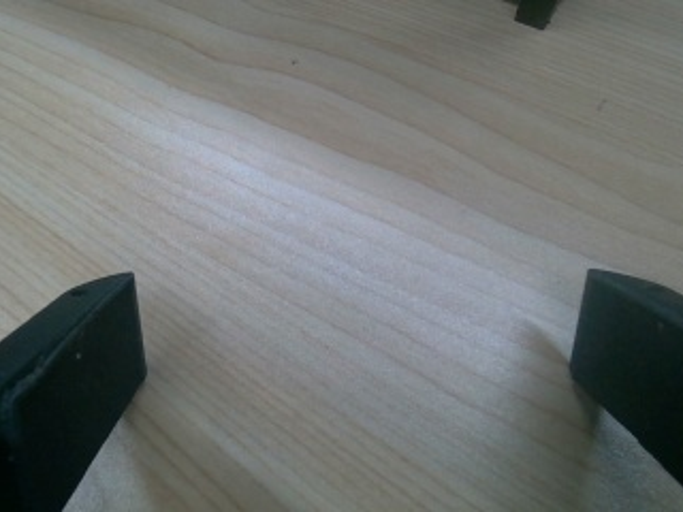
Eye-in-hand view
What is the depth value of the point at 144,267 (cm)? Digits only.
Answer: 10.3
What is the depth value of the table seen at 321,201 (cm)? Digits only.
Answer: 11.6
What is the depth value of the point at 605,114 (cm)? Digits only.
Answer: 13.7
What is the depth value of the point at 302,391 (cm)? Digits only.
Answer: 9.3
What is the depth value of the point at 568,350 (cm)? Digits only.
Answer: 10.1
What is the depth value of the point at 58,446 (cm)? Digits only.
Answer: 5.9
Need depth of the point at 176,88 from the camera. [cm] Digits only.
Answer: 13.1
